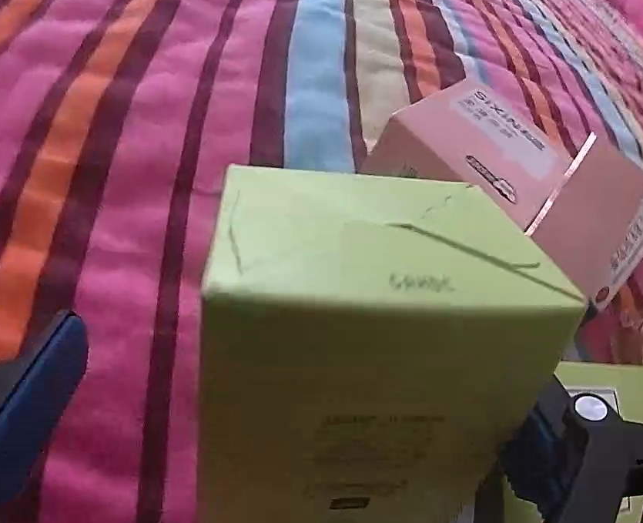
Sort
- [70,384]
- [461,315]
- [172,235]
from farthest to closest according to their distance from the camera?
[172,235] → [70,384] → [461,315]

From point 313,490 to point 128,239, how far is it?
103 millimetres

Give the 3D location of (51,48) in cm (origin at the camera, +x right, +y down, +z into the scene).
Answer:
(-12.4, -9.6, 17.7)

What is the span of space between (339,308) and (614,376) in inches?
4.35

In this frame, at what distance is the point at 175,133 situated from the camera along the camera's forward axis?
17.5cm

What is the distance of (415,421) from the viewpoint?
7.0 cm

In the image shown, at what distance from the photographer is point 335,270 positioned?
0.06 metres

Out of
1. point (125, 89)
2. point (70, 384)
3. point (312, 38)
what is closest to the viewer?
point (70, 384)

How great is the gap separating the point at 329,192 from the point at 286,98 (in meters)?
0.14

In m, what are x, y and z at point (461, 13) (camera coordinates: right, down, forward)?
(0.127, -0.206, 0.355)

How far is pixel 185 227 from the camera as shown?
0.15m

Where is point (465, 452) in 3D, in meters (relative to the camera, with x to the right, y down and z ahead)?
(0.026, 0.034, 0.077)

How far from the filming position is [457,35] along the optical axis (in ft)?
1.05

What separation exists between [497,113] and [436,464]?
0.15 m

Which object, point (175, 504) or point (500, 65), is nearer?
point (175, 504)

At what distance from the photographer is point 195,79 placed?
0.641ft

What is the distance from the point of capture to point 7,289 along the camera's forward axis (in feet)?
0.39

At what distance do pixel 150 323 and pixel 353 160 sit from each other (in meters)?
0.11

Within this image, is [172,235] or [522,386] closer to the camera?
[522,386]

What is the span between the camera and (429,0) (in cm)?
34.7

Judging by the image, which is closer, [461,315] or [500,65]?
[461,315]

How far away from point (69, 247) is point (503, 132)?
16.4 centimetres

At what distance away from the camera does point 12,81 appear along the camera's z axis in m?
0.16
